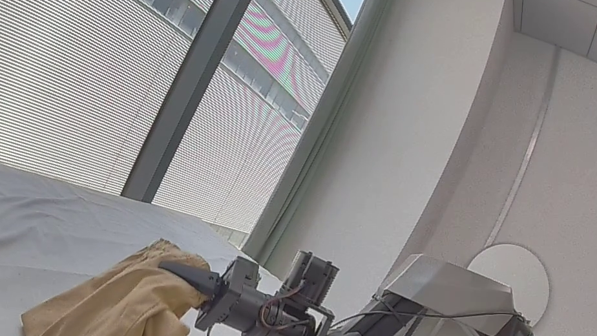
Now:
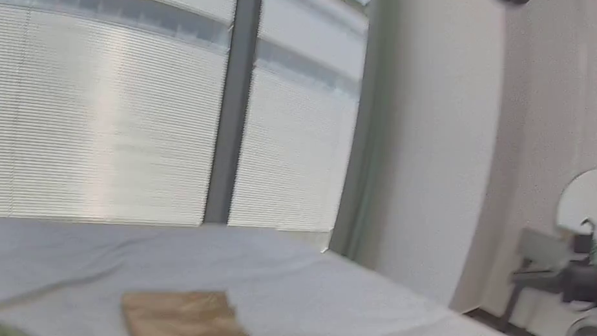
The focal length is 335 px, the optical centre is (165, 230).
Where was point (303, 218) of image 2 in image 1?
[225, 216]
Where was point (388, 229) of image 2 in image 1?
[305, 248]
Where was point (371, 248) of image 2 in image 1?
[284, 262]
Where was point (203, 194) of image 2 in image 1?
[130, 165]
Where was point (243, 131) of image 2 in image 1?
[194, 108]
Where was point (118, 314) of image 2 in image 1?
[15, 316]
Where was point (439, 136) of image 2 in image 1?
[380, 173]
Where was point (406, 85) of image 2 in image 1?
[361, 115]
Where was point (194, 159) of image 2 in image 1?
[132, 123]
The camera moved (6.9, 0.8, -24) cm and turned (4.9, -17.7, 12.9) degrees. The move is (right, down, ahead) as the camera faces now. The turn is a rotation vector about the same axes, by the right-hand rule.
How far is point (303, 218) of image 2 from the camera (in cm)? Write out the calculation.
Same point in image 1: (225, 216)
Lens distortion: too large to triangulate
Depth ≈ 210.9 cm
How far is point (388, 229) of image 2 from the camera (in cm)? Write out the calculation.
Same point in image 1: (305, 248)
Lens distortion: too large to triangulate
Depth ≈ 198.7 cm
